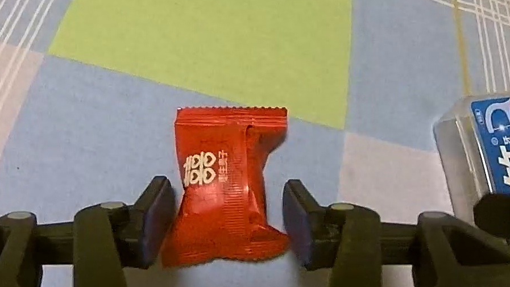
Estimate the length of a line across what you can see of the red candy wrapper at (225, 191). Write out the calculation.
Physical size ~ 6.1 cm
Opposite edges: (225, 107), (225, 260)
Apparent size = 260 - 107 = 153 px
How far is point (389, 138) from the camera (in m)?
0.193
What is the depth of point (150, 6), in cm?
21.6
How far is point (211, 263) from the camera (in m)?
0.158
